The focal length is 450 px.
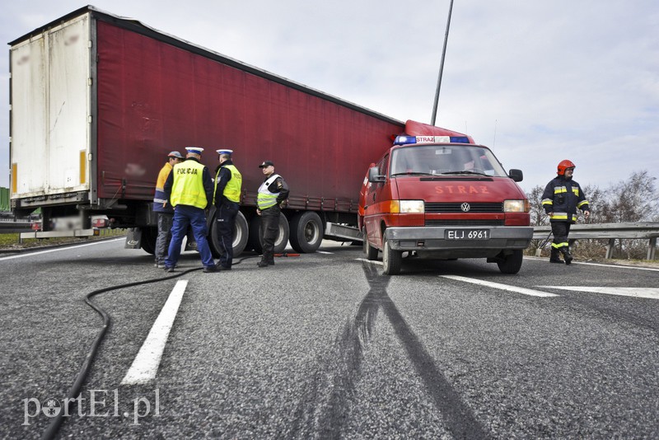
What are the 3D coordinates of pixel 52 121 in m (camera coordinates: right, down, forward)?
(-4.33, -1.54, 6.96)

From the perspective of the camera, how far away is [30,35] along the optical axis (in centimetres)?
720

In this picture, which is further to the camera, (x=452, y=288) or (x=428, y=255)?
(x=428, y=255)

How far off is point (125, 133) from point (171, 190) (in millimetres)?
1258

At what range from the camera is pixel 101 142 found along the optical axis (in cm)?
661

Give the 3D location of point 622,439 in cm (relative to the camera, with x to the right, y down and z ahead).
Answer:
(98, 74, 149)

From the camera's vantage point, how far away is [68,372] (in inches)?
83.7

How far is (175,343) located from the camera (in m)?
2.62

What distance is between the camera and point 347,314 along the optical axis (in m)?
3.41

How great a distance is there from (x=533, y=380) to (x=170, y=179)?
572 centimetres

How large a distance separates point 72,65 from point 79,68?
20cm

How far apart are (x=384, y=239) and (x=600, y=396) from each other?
13.9 ft

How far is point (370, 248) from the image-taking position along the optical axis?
821cm

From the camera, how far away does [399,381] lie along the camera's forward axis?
6.62ft

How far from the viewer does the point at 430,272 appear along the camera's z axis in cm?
626

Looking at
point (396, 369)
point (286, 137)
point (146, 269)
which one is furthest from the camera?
point (286, 137)

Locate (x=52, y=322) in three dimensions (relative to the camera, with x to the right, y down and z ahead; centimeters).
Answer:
(-195, 72, 313)

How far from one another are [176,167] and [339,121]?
213 inches

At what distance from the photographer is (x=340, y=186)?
11266mm

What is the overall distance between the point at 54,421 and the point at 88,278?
4357 millimetres

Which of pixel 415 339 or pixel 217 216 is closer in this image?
pixel 415 339

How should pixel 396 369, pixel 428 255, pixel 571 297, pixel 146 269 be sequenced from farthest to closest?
pixel 146 269
pixel 428 255
pixel 571 297
pixel 396 369

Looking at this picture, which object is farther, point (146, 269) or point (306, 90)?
point (306, 90)
